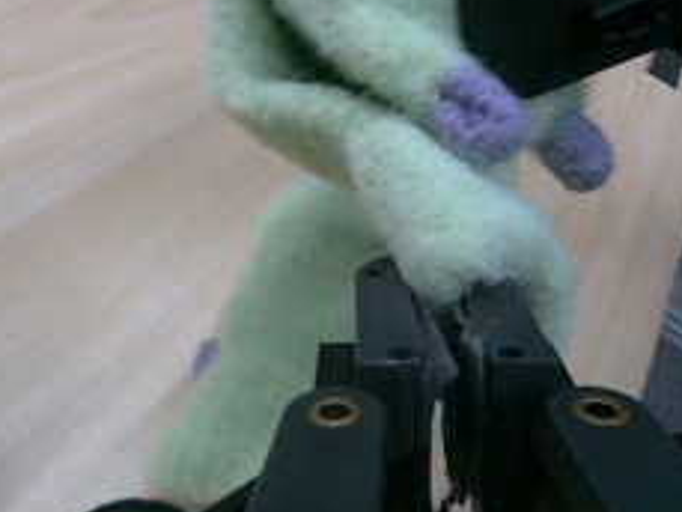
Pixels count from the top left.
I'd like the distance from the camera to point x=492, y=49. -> Looks like 0.093 metres.
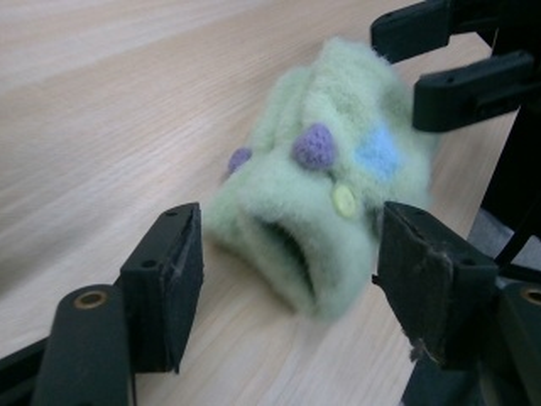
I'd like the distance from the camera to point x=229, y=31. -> Looks like 0.204 metres.
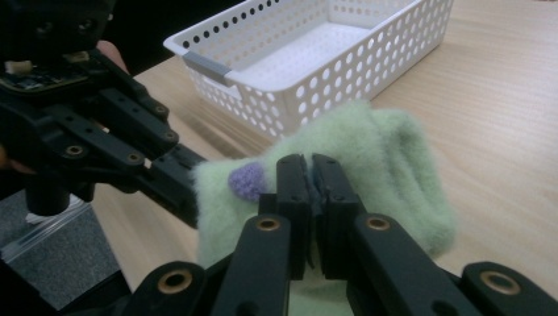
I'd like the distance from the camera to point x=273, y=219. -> Looks like 0.071 metres.
